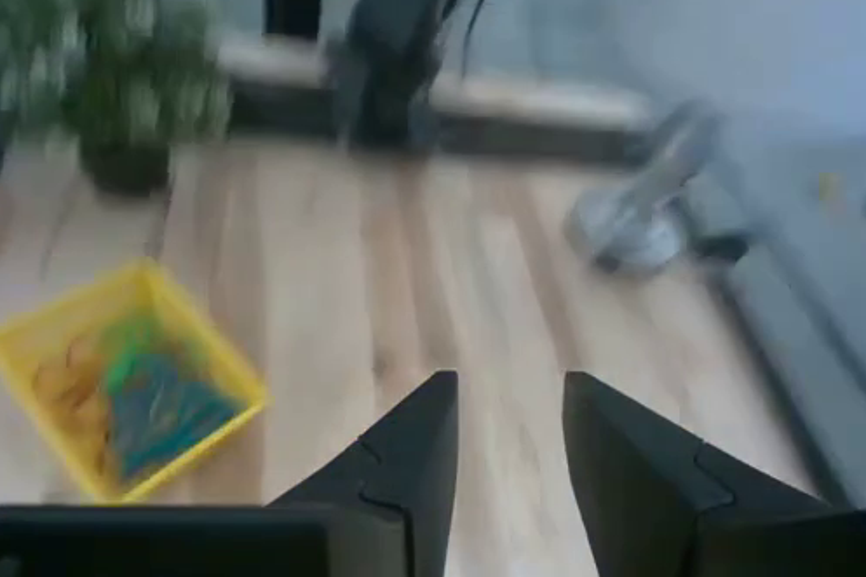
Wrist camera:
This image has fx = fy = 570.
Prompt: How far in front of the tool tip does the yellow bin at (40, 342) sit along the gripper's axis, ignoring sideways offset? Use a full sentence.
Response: The forward distance from the fingertips along the gripper's pointing direction to the yellow bin at (40, 342) is 25.3 cm.

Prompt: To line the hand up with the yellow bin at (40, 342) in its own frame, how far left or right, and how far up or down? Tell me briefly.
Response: You'd move 29.9 cm to the left and 11.0 cm down.

